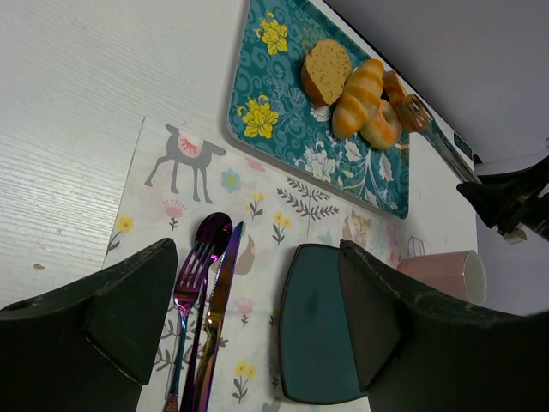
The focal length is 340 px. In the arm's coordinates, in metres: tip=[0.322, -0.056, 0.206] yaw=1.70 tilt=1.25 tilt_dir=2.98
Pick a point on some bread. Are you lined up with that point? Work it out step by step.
Bread: pixel (327, 69)
Going straight down, the gripper lands at: (119, 271)
Gap right in the picture ≈ 0.235 m
Gap up in the picture ≈ 0.291 m
Picture right, in the arm's axes = (cos(yaw), sin(yaw)) = (cos(1.70), sin(1.70)) = (-0.129, 0.992)
Picture up, in the arm's axes = (-sin(yaw), cos(yaw)) = (-0.992, -0.129)
Move = gap right × picture right + gap up × picture up = 0.235 × (-0.129, 0.992) + 0.291 × (-0.992, -0.129) = (-0.319, 0.196) m
Target = tip + move = (0.322, -0.056) + (-0.319, 0.196) = (0.003, 0.140) m
Length of the move = √((-0.319)² + 0.196²) = 0.374 m
Lined up (within 0.02 m)? 0.374 ≥ 0.02, so no
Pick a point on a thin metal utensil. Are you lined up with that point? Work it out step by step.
Thin metal utensil: pixel (193, 272)
Going straight down, the gripper lands at: (119, 271)
Gap right in the picture ≈ 0.066 m
Gap up in the picture ≈ 0.003 m
Picture right, in the arm's axes = (cos(yaw), sin(yaw)) = (cos(1.70), sin(1.70)) = (-0.129, 0.992)
Picture up, in the arm's axes = (-sin(yaw), cos(yaw)) = (-0.992, -0.129)
Move = gap right × picture right + gap up × picture up = 0.066 × (-0.129, 0.992) + 0.003 × (-0.992, -0.129) = (-0.011, 0.065) m
Target = tip + move = (0.322, -0.056) + (-0.011, 0.065) = (0.311, 0.009) m
Length of the move = √((-0.011)² + 0.065²) = 0.066 m
Lined up (within 0.02 m)? 0.066 ≥ 0.02, so no
